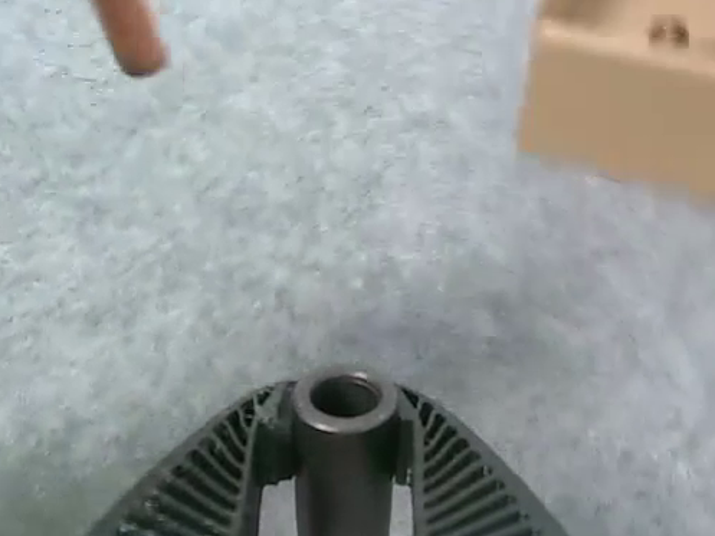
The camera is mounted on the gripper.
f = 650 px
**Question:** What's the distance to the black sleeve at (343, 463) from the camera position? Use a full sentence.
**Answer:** As far as I can tell, the black sleeve at (343, 463) is 11.7cm from the camera.

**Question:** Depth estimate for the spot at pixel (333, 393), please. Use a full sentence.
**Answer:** Relative to the camera, the spot at pixel (333, 393) sits at a depth of 12.9cm.

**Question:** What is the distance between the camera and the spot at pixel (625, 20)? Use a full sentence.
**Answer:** The z-distance from the camera to the spot at pixel (625, 20) is 38.6cm.

